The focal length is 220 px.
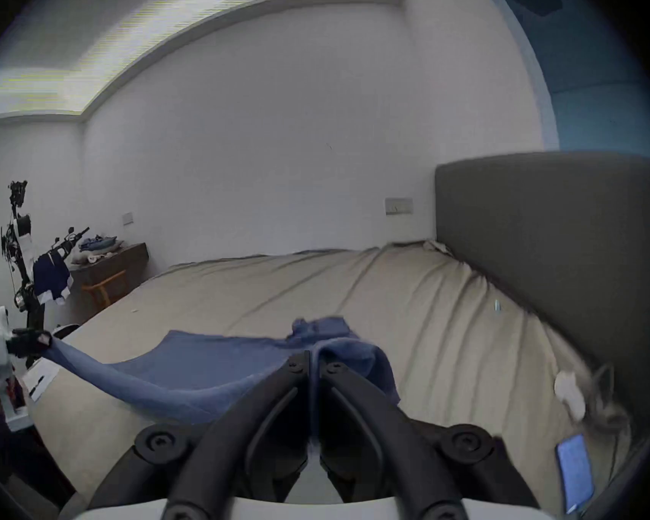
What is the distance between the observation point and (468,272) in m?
0.80

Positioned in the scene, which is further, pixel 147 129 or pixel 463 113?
pixel 147 129

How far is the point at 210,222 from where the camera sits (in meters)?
1.38

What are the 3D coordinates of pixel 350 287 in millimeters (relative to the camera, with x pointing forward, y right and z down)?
(844, 99, 109)

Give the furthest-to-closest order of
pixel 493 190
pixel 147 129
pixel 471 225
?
pixel 147 129 → pixel 471 225 → pixel 493 190

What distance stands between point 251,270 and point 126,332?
2.399 feet

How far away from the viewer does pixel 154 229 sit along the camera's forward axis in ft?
4.60

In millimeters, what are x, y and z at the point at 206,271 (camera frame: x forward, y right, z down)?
(1246, -756, 68)

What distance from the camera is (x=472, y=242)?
0.86m

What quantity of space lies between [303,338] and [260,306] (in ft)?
0.94

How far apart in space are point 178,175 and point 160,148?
312 mm

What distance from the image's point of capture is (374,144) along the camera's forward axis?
1.17 meters

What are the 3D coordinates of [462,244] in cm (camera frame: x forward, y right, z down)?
(96.1, 69.7, -8.0)

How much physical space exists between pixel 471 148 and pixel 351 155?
2.713 ft

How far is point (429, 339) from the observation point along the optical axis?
491 millimetres

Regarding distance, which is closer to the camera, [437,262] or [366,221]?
[437,262]

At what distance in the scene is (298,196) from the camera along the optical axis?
4.273 ft

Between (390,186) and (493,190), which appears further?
(390,186)

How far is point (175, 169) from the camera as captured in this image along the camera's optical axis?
1246 millimetres

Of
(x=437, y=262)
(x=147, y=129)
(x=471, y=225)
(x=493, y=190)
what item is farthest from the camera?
(x=147, y=129)

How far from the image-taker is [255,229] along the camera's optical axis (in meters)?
1.38

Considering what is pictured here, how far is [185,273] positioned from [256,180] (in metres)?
0.78

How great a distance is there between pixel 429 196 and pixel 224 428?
1466 millimetres
